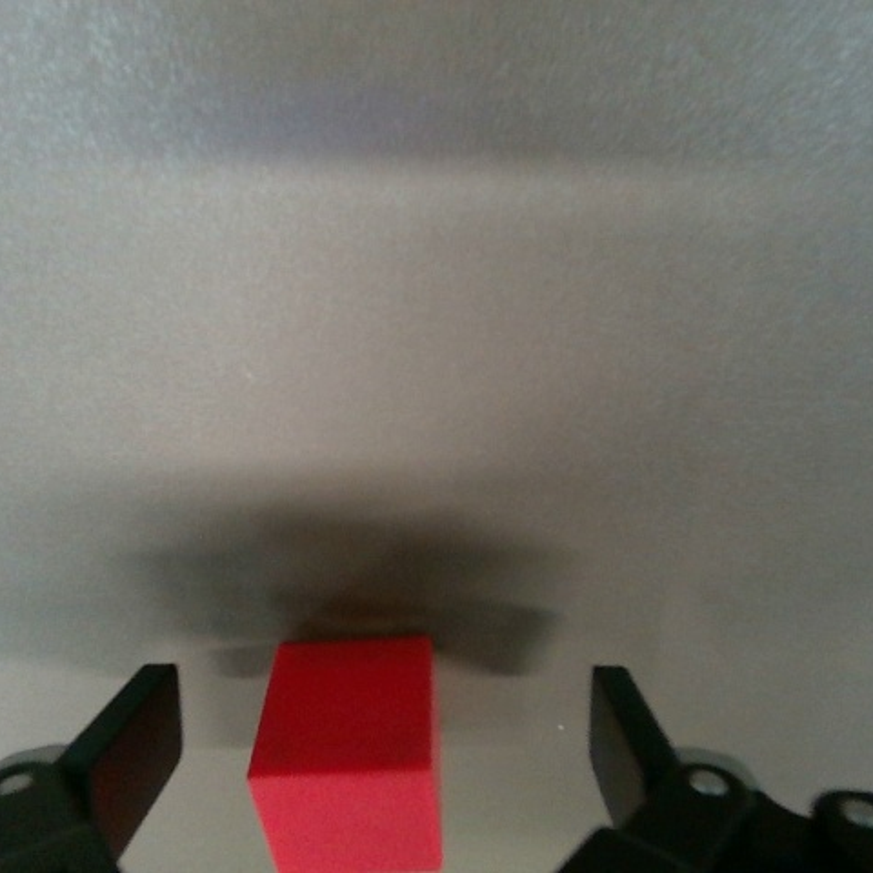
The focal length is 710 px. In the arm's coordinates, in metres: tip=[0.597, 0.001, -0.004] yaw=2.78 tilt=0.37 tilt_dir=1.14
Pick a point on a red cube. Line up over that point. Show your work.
Red cube: at (348, 752)
Going straight down, the gripper lands at: (387, 710)
Offset right in the picture ≈ -0.003 m
Offset up in the picture ≈ 0.023 m (measured parallel to the ground, though from here the point appears below the landing spot)
Picture right, in the arm's axes = (cos(yaw), sin(yaw)) = (cos(2.78), sin(2.78)) = (-0.935, 0.354)
Picture up, in the arm's axes = (-sin(yaw), cos(yaw)) = (-0.354, -0.935)
Move = offset right * picture right + offset up * picture up = -0.003 * (-0.935, 0.354) + 0.023 * (-0.354, -0.935) = (-0.005, -0.023) m
Target = tip + move = (0.597, 0.001) + (-0.005, -0.023) = (0.592, -0.022) m
Length of the move = sqrt((-0.005)^2 + (-0.023)^2) = 0.024 m
Lined up before the move (within 0.02 m)? 0.024 >= 0.02, so no
